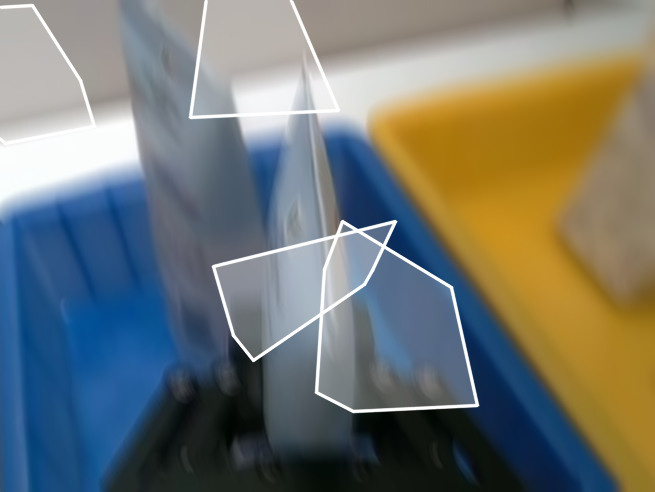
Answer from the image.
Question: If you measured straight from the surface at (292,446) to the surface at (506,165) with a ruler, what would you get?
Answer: 26 centimeters

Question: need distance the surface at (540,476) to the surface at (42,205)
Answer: 22 centimeters

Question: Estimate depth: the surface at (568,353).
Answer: 30 centimeters

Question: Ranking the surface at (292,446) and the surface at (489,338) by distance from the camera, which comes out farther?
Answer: the surface at (489,338)

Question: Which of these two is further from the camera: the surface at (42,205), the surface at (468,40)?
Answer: the surface at (468,40)

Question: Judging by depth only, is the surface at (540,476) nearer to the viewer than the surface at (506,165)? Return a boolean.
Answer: true

